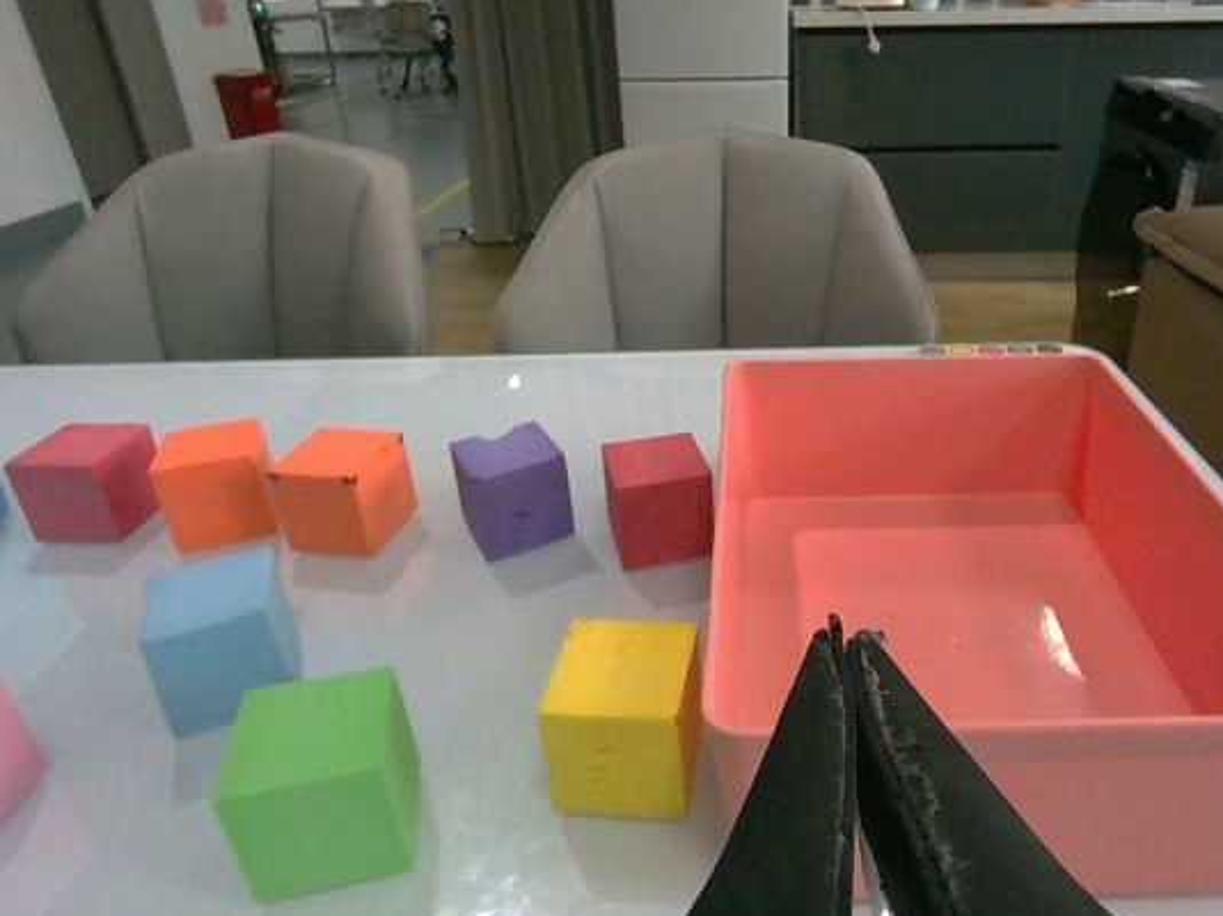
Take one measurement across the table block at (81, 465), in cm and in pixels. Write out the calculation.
Real span ≈ 8.1 cm
Edge pixels: (81, 424), (81, 541)
Apparent span = 541 − 424 = 117 px
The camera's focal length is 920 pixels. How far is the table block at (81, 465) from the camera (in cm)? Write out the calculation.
Distance from the camera = focal length × real span ÷ apparent span = 920 × 8.1 ÷ 117 = 63.7 cm
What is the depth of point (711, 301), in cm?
110.1
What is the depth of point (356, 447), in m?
0.600
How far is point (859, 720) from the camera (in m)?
0.083
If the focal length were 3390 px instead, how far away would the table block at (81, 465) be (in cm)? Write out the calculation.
Distance from the camera = focal length × real span ÷ apparent span = 3390 × 8.1 ÷ 117 = 234.7 cm
